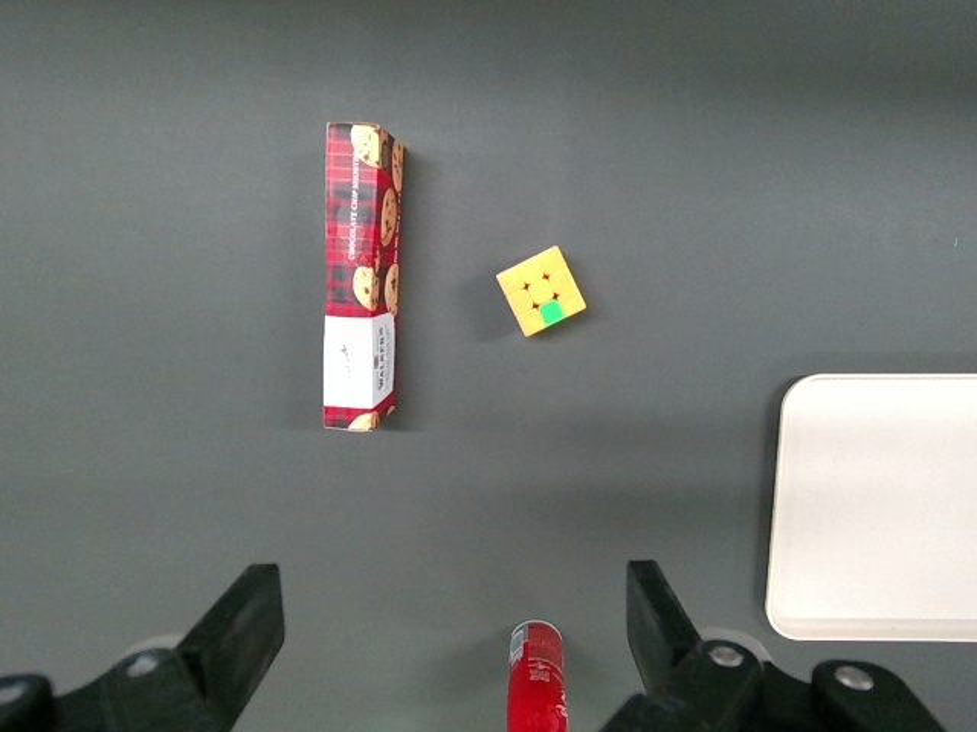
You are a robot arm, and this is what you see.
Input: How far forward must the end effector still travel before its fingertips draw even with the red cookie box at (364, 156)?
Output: 301 mm forward.
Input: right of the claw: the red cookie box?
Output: No.
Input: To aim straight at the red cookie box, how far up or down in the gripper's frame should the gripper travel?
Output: Move 165 mm up.
